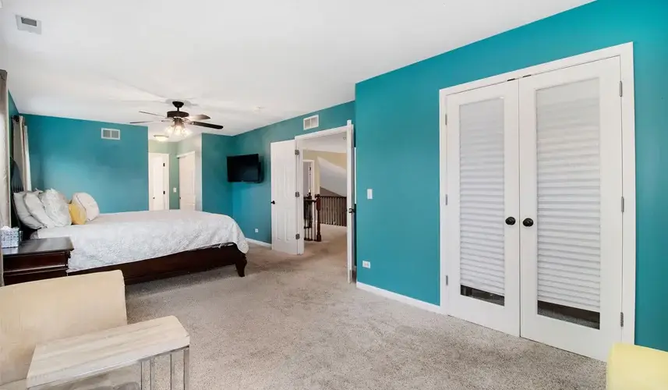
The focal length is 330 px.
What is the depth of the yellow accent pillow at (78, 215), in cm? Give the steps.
Endpoints: (75, 203), (75, 224)
Real size ≈ 24.1 cm
Size in pixels = 224 − 203 = 21 px
Depth = focal length × real size ÷ size in pixels = 330 × 24.1 ÷ 21 = 378.7 cm
